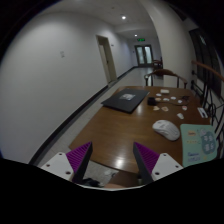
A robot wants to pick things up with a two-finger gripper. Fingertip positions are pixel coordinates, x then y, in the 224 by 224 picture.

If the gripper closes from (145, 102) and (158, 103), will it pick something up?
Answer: Yes

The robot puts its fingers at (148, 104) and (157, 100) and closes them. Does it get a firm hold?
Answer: No

